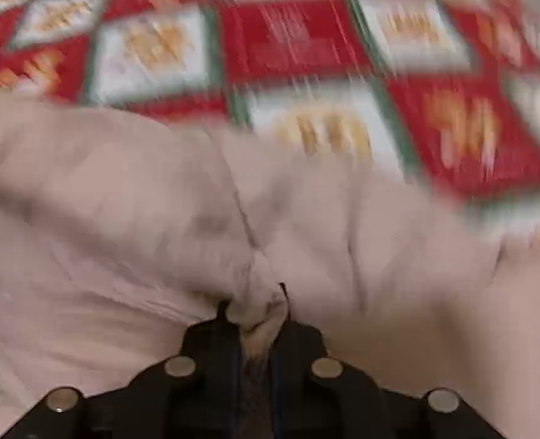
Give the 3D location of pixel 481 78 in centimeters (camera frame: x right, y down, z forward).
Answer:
(14.9, -9.5, 22.0)

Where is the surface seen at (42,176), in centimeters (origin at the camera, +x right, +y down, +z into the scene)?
(-7.7, -1.4, 11.0)

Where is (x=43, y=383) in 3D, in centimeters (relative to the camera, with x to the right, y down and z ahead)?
(-7.4, 5.6, 10.0)

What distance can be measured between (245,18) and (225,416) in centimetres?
24.7

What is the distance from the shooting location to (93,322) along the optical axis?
109 mm

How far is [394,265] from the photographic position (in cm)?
11.8

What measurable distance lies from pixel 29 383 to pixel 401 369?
0.121 m

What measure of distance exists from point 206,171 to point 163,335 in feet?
0.183

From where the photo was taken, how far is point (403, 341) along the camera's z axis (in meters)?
0.107

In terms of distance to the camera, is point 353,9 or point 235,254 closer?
point 235,254

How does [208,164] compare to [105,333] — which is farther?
[208,164]

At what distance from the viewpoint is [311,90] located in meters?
0.203

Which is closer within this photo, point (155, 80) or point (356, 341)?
point (356, 341)

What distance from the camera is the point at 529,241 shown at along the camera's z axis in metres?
0.164

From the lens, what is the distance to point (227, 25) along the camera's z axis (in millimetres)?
232

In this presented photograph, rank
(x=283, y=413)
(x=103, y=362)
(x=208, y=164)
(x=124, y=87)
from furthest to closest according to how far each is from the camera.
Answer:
(x=124, y=87)
(x=208, y=164)
(x=103, y=362)
(x=283, y=413)

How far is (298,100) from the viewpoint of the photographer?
199 mm

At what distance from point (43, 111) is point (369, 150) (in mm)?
152

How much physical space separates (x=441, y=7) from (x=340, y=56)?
0.136m

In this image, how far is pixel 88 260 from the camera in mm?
114

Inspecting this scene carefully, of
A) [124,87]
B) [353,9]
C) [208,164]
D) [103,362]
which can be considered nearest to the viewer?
[103,362]

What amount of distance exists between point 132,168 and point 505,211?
0.179m

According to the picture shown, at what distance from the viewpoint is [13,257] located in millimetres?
114
